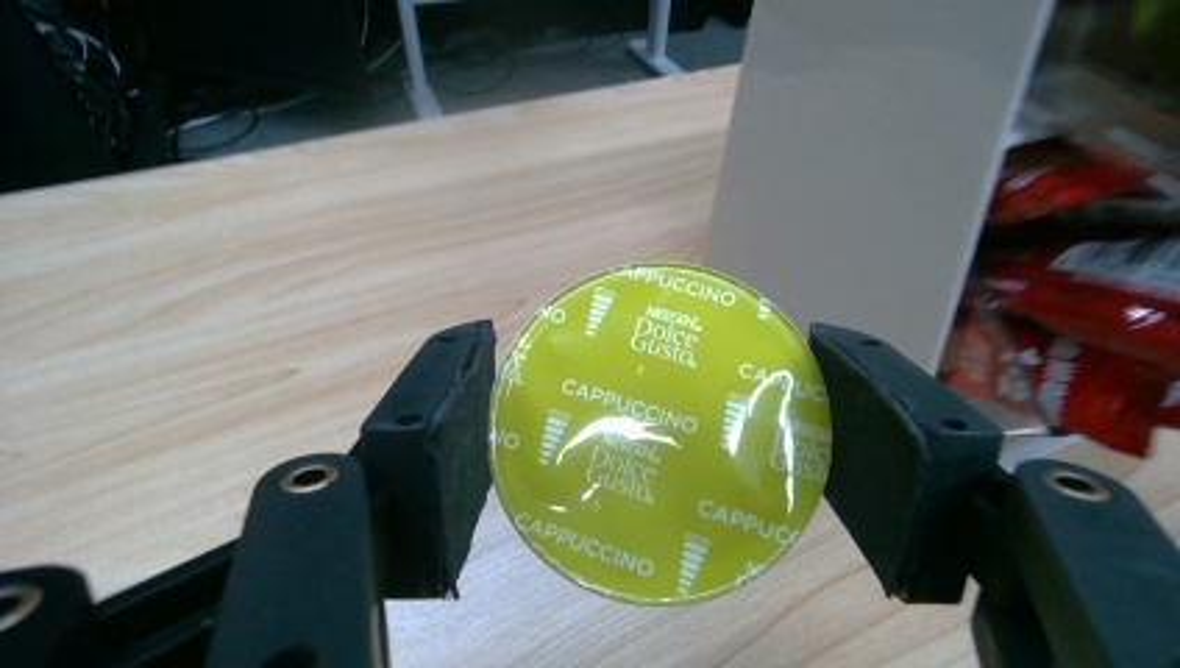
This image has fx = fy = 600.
(1) How much is the width of the yellow lid at pixel (660, 424)?
a) 1 in
b) 2 in
Solution: b)
(2) Tell me the distance from the viewpoint to the yellow lid at pixel (660, 424).
a) 5 in
b) 7 in
c) 3 in
d) 11 in
Solution: c)
